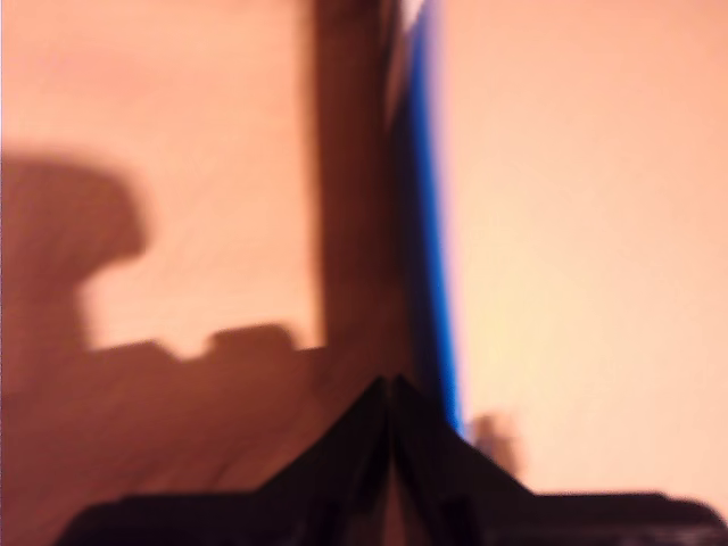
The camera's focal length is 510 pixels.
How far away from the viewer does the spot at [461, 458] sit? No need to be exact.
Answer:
9 cm
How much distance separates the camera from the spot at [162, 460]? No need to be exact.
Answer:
14 cm
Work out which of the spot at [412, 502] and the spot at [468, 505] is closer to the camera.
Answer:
the spot at [468, 505]
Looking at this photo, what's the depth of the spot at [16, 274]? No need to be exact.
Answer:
13 cm
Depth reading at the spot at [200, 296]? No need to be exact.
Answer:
15 cm
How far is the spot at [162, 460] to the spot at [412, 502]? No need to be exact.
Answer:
8 cm
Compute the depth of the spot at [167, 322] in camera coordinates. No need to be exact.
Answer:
15 cm
